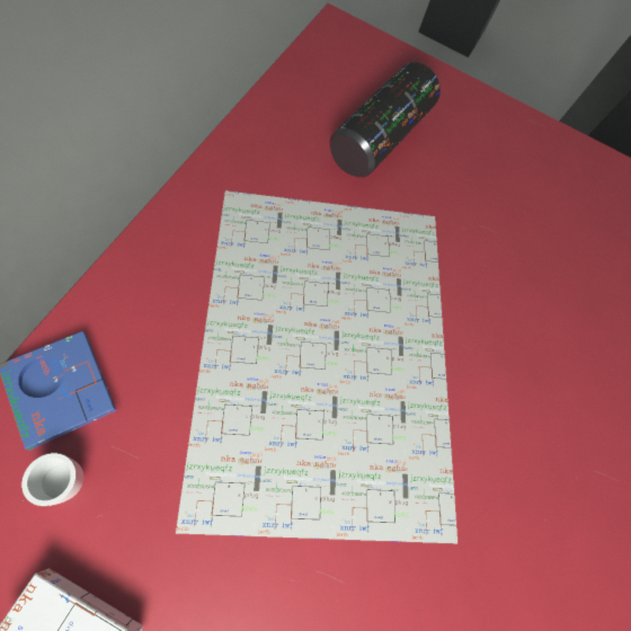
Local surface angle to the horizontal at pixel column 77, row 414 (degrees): 0
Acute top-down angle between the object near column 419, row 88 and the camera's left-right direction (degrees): 53
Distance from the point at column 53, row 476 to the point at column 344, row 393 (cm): 22
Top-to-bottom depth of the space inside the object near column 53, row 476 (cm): 2
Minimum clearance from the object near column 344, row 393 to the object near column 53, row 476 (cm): 7
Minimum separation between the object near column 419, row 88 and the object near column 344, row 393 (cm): 3
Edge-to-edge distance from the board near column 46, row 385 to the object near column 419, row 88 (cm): 28
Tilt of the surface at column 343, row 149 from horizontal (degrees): 90
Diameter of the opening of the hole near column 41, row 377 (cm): 3
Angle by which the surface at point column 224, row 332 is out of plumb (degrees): 90
